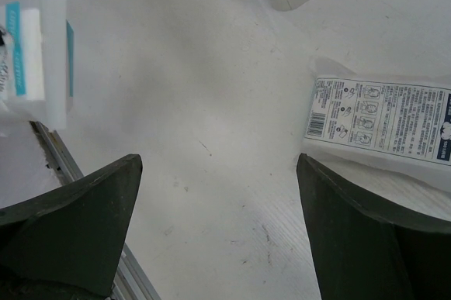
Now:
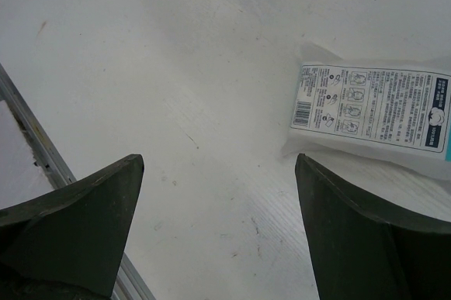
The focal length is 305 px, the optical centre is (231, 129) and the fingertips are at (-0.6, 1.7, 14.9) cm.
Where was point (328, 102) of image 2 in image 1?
[342, 114]
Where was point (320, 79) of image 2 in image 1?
[334, 92]
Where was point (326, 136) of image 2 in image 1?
[339, 146]
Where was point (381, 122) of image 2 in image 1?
[394, 135]
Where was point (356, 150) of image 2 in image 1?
[368, 161]
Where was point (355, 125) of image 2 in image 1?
[368, 136]
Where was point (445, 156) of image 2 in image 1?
out of view
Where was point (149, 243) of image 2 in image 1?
[159, 247]
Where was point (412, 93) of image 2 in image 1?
[424, 107]
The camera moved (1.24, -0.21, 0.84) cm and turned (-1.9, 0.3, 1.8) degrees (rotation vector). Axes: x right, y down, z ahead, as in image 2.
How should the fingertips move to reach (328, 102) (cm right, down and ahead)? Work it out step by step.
Same point in image 1: (342, 114)
Lens distortion: small
Corrected for the turn = (342, 114) rotated by (1.9, -0.3, -1.8) degrees = (340, 100)
Disparity in x = 340 - 328 = 12 px
Pixels from centre = 340 - 231 = 109 px
Depth = (focal length * move right - pixels from centre * move ahead) / disparity = (305 * 1.24 - 109 * 0.84) / 12 = (378.2 - 91.56) / 12 = 286.64 / 12 = 23.9 cm
Right of the camera = (x - centre x) * depth / focal length = (328 - 231) * 23.9 / 305 = 7.6 cm
Down from the camera = (y - centre y) * depth / focal length = (102 - 129) * 23.9 / 305 = -2.1 cm
From the fingertips = (right, down, depth) - fingertips = (7.6, -2.1, 23.9) - (-0.6, 1.7, 14.9) = (8.2, -3.8, 9.0) cm
Is that point where the fingertips would close? no
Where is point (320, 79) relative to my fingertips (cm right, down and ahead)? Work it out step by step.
Same point in image 1: (334, 92)
Lens distortion: small, but the parallax is too slight for a reliable depth
Depth by eye: about 24.2 cm
Right of the camera = (x - centre x) * depth / focal length = (320 - 231) * 24.2 / 305 = 7.1 cm
Down from the camera = (y - centre y) * depth / focal length = (79 - 129) * 24.2 / 305 = -4.0 cm
From the fingertips = (right, down, depth) - fingertips = (7.1, -4.0, 24.2) - (-0.6, 1.7, 14.9) = (7.7, -5.7, 9.3) cm
Is that point where the fingertips would close? no
